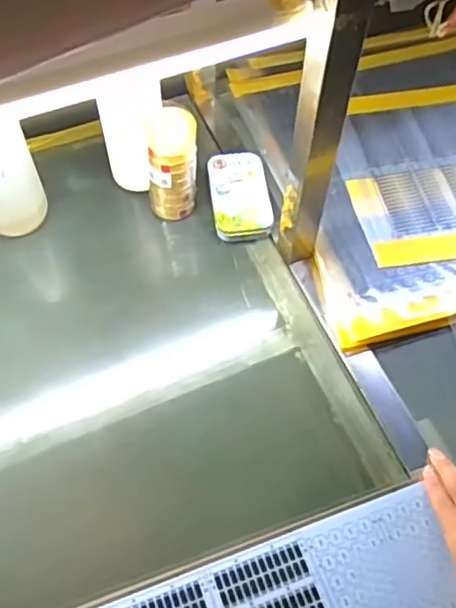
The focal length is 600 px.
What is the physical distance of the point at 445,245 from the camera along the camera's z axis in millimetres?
657

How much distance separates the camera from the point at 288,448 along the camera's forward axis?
555 mm

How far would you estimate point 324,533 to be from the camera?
0.511 meters

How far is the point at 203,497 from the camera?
535 millimetres

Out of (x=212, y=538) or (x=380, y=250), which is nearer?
(x=212, y=538)

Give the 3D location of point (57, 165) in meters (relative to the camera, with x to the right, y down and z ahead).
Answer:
(-0.199, -0.161, 0.700)

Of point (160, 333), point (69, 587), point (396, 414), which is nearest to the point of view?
point (69, 587)

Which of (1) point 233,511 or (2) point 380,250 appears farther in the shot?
(2) point 380,250

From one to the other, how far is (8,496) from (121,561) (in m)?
0.113

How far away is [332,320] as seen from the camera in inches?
24.35

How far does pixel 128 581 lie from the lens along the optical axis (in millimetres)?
501

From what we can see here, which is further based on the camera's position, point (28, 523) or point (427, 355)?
point (427, 355)

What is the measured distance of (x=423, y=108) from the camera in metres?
0.769

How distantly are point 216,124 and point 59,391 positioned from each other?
1.341 ft

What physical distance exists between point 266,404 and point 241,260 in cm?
16.7

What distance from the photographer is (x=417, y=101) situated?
76.1 centimetres

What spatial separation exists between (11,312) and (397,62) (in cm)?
60.7

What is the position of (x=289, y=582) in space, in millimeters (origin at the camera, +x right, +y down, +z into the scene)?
(50, 226, 488)

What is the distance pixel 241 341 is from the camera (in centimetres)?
61.3

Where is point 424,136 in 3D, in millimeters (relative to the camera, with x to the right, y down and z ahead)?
(240, -204, 745)

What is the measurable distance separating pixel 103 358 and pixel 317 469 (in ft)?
0.788

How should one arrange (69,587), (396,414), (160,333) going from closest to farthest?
(69,587) < (396,414) < (160,333)

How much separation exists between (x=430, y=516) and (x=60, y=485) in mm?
320
